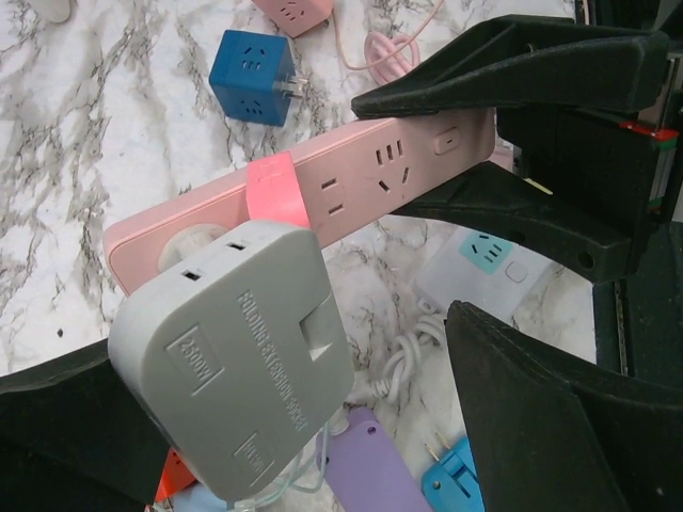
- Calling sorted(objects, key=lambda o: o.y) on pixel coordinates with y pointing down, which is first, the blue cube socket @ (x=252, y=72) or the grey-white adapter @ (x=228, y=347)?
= the blue cube socket
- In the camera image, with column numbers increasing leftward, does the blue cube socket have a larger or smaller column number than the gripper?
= larger
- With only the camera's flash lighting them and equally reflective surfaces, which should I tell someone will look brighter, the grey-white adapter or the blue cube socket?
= the grey-white adapter
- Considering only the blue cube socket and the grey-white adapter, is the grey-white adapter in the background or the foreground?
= the foreground
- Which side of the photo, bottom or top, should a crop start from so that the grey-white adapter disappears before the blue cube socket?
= bottom
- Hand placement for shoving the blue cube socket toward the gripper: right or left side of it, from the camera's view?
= left
